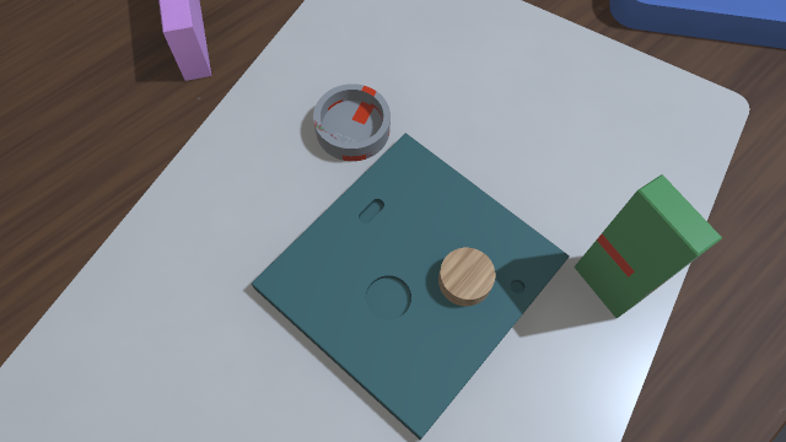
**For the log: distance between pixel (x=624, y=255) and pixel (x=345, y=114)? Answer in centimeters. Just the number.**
20.0

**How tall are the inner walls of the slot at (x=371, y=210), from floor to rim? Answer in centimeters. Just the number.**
0.5

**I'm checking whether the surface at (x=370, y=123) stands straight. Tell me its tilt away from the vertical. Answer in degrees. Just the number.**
90

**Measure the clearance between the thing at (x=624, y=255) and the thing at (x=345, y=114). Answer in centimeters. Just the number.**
14.3

